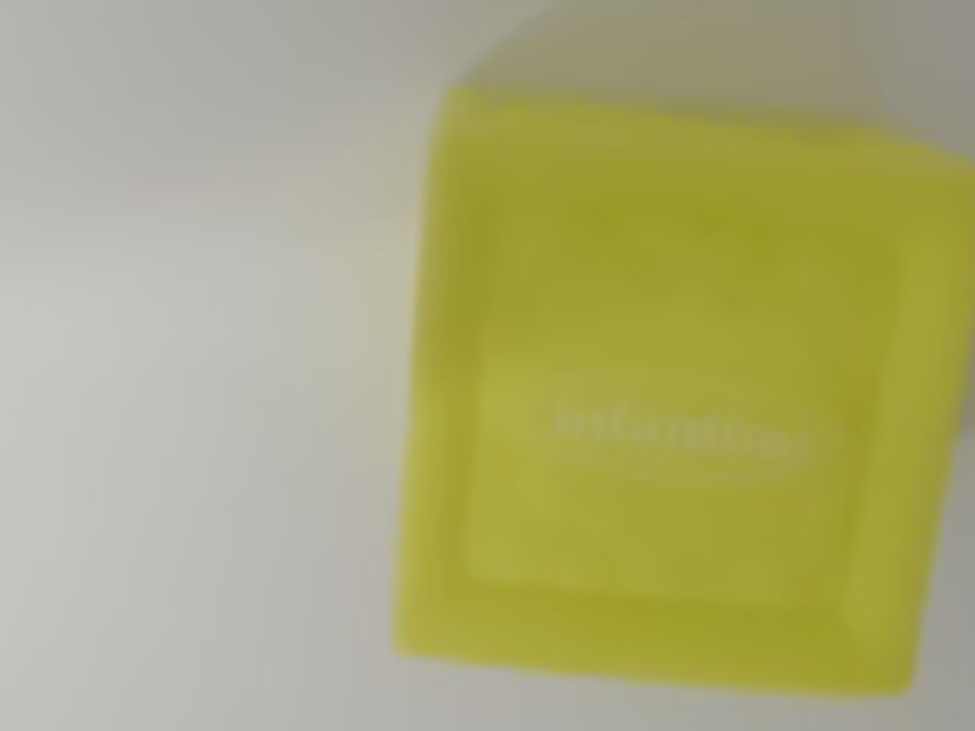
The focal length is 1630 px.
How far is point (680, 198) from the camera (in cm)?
15.3
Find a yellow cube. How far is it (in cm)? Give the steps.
Location: (693, 359)
Edges: (415, 372), (953, 422)
Apparent size = √((953 − 415)² + (422 − 372)²) = 540 px
Actual size ≈ 5.2 cm
Distance from the camera = focal length × actual size / apparent size = 1630 × 5.2 / 540 = 15.7 cm
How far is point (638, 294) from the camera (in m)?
0.15
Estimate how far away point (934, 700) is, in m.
0.23
